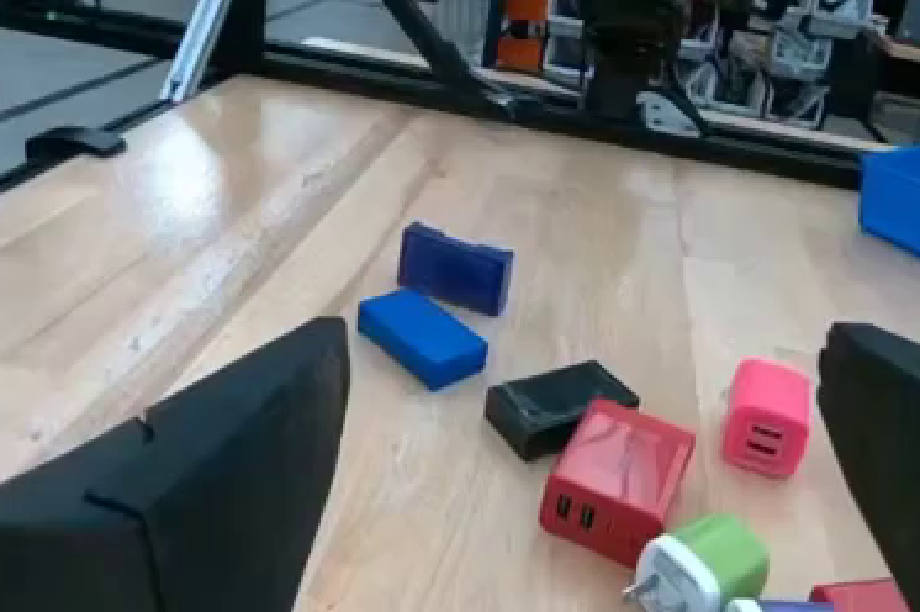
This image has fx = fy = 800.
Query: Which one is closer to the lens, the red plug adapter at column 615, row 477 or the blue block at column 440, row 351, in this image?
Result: The red plug adapter.
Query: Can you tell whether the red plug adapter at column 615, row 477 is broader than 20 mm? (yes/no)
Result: Yes.
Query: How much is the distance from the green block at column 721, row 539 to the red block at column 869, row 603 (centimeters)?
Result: 5.0 cm.
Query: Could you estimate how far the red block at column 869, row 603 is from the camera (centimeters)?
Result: 25.8 cm.
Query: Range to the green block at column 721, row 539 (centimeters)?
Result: 26.9 cm.
